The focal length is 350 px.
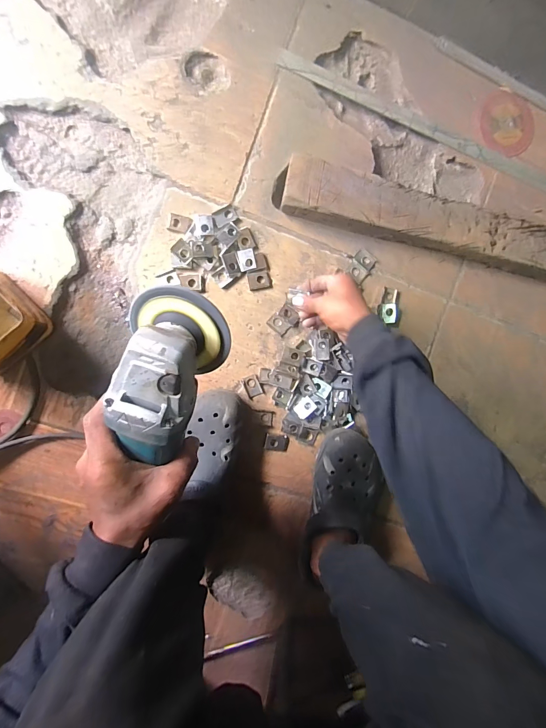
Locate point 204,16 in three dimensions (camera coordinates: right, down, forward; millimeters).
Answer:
(-104, -528, 528)

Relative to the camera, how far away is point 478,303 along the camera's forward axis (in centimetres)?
62.5

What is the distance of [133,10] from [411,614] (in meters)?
0.813

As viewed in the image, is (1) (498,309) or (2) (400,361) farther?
(1) (498,309)

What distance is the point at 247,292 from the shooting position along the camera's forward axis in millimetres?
550

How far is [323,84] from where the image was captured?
21.78 inches

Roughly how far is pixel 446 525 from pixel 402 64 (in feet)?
2.296

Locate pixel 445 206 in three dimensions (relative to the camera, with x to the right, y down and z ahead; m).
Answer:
(0.277, -0.253, 0.559)

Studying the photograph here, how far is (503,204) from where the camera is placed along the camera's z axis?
62.2 cm

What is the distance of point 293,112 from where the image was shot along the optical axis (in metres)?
0.546

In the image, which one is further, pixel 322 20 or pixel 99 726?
pixel 322 20

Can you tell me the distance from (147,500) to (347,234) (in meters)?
0.491

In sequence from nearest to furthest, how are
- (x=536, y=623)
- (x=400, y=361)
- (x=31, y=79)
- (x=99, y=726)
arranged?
1. (x=99, y=726)
2. (x=536, y=623)
3. (x=400, y=361)
4. (x=31, y=79)

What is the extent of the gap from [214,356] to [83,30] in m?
0.556

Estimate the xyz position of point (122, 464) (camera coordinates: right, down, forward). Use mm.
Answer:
(-126, 84, 290)

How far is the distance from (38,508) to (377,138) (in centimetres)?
79.9

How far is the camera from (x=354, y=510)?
0.536 metres

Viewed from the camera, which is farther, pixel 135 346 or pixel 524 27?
pixel 524 27

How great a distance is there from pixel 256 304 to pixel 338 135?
30.5 centimetres

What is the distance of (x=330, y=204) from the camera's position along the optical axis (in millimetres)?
520

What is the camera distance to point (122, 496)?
28.9 cm

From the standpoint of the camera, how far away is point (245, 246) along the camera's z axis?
541 mm

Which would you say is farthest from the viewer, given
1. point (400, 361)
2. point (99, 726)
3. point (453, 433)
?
point (400, 361)
